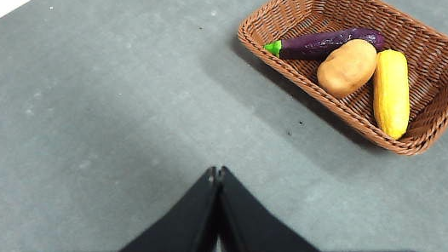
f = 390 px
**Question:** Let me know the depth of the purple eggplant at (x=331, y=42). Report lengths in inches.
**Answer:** 21.6 inches.

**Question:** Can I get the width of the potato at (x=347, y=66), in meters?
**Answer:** 0.059 meters.

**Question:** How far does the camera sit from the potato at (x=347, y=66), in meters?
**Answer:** 0.503 meters.

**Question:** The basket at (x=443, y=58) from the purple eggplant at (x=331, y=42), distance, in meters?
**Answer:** 0.147 meters.

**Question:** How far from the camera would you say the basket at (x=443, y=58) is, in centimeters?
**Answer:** 52.7 centimeters.

